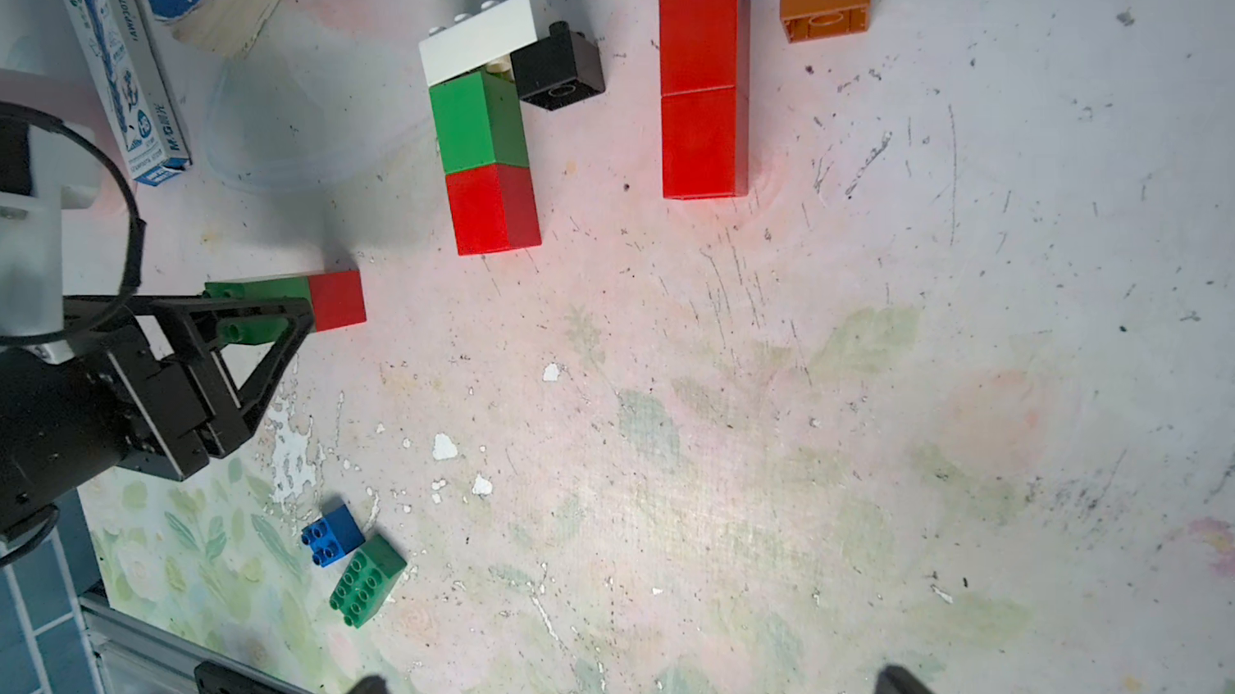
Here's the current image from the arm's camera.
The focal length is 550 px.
Question: If a crop mistakenly cut the small blue brick at pixel (335,537) out of the photo, which half was removed, right or left? Answer in JSON.
Answer: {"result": "left"}

Question: To stretch a string straight from the camera to one object, which needs the shorter string, the green oblong brick at pixel (477,113) or the small blue brick at pixel (335,537)? Answer in JSON.
Answer: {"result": "the green oblong brick"}

Question: If the small blue brick at pixel (335,537) is ranked as less distant from the camera than the green oblong brick at pixel (477,113), is that ranking wrong or correct? Answer in JSON.
Answer: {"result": "wrong"}

Question: A person stands in front of the camera, facing it. Which of their hands, left or right, is farther from the small blue brick at pixel (335,537)? Answer in JSON.
Answer: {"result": "left"}

